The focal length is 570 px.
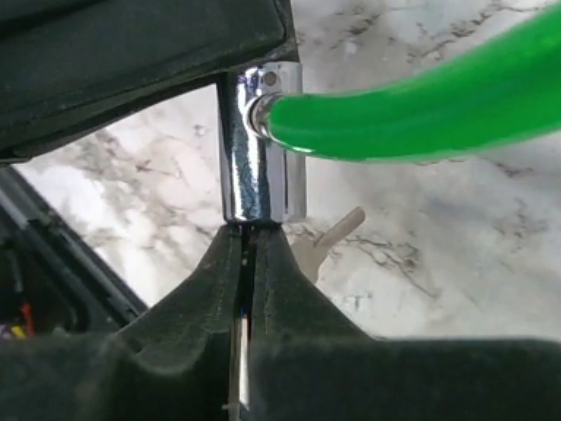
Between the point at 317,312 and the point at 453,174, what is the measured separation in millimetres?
112

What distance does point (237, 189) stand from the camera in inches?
5.33

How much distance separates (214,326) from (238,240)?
4.8 cm

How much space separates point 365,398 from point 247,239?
0.10 metres

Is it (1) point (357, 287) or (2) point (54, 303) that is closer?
(1) point (357, 287)

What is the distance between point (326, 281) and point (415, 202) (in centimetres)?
5.4

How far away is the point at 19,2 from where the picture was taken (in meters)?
0.12

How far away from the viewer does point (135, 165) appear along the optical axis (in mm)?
323

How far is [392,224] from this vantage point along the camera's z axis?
20.6 centimetres

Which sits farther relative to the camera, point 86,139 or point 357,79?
point 86,139

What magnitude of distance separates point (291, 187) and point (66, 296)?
1.004 feet

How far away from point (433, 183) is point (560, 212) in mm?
41

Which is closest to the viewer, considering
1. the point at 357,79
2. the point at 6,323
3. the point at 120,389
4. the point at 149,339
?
the point at 120,389

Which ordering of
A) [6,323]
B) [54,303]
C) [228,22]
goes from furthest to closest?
[6,323], [54,303], [228,22]

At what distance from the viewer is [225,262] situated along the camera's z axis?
0.12m

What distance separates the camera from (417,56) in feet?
0.62

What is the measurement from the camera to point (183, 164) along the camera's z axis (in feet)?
0.95

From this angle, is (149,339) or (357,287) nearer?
(149,339)

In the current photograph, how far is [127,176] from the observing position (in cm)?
33.0

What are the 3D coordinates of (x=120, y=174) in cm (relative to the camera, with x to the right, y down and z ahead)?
(-9.4, -2.1, 33.5)

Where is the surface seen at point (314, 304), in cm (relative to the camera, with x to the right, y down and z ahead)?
(0.5, 1.5, 9.3)

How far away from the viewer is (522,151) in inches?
6.66

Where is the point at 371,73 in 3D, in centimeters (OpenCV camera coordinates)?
(3.3, -4.9, 20.2)
